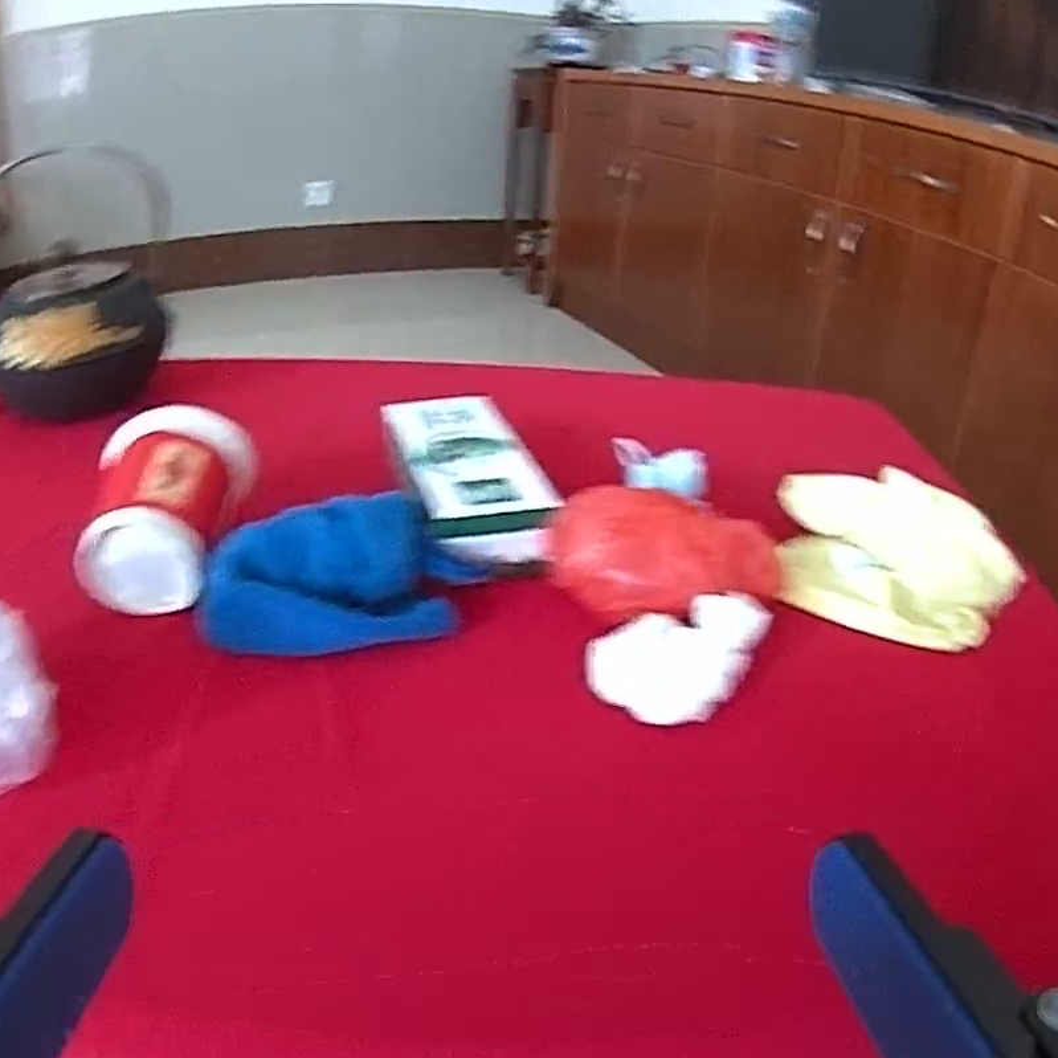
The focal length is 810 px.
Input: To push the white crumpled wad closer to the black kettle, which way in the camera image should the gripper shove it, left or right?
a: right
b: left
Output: b
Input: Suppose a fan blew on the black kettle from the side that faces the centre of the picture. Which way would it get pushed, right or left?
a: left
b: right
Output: a
